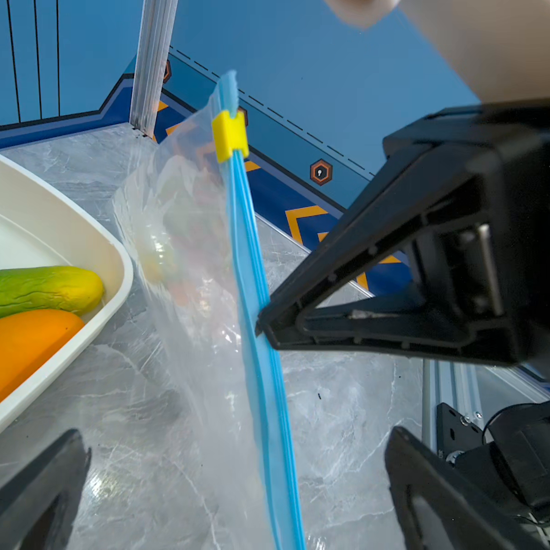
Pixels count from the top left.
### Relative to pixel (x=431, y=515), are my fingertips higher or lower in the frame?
Higher.

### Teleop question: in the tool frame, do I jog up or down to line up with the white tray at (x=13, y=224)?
Down.

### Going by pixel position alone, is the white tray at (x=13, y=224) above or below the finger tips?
Above.

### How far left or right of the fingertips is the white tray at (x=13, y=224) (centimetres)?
Left 27.1 centimetres.

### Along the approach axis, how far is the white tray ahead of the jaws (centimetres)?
29.4 centimetres.

